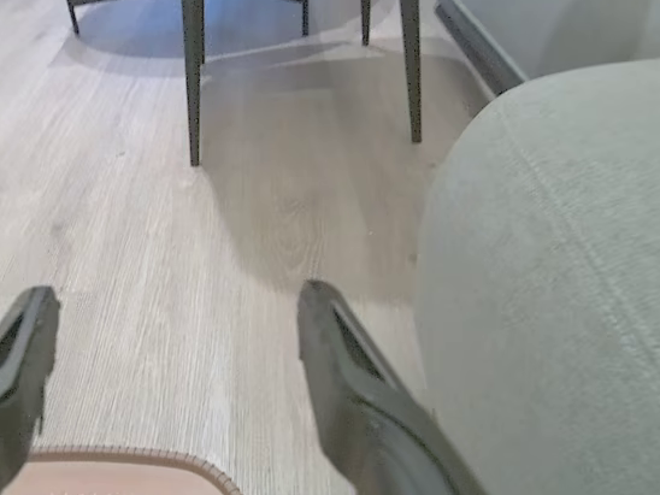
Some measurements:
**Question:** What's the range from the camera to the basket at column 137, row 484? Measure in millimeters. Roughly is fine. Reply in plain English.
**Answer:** It's 474 millimetres away.

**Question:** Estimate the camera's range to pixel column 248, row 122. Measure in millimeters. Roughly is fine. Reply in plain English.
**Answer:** It's roughly 1168 millimetres from the lens.

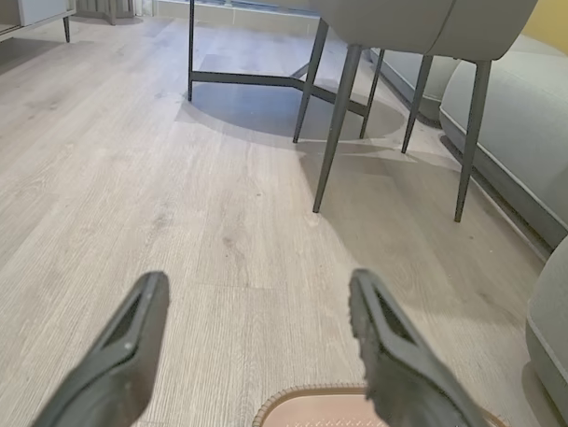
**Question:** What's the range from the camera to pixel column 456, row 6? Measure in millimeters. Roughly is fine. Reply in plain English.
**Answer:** It's 966 millimetres away.

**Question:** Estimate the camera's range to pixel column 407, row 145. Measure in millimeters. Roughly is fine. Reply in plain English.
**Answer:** It's roughly 1654 millimetres from the lens.

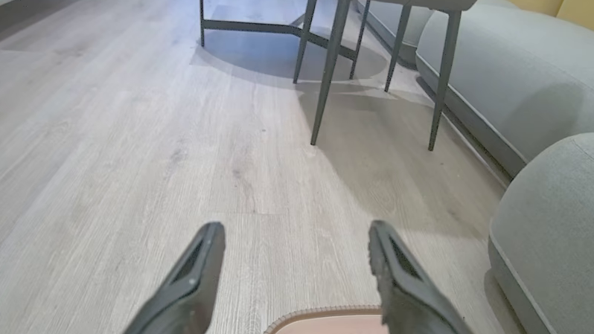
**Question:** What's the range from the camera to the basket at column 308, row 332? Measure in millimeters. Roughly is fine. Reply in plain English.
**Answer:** It's 477 millimetres away.

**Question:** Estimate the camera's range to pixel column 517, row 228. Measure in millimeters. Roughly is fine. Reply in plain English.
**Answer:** It's roughly 605 millimetres from the lens.

